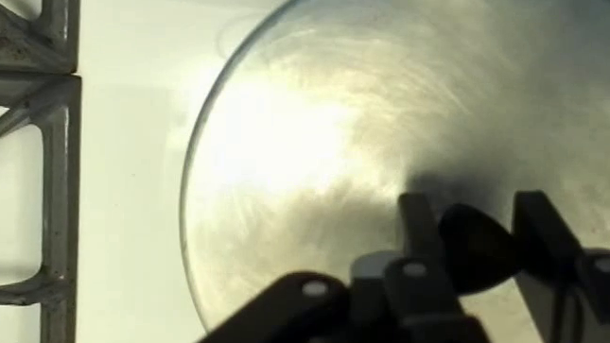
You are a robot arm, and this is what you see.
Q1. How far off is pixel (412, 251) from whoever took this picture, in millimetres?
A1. 137 mm

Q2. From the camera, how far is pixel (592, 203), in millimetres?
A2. 189 mm

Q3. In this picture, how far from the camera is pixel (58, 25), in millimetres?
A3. 357 mm

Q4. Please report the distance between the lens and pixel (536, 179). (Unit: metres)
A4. 0.190 m

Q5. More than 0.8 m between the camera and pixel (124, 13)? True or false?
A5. false

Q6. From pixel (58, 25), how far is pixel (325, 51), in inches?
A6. 8.5 in

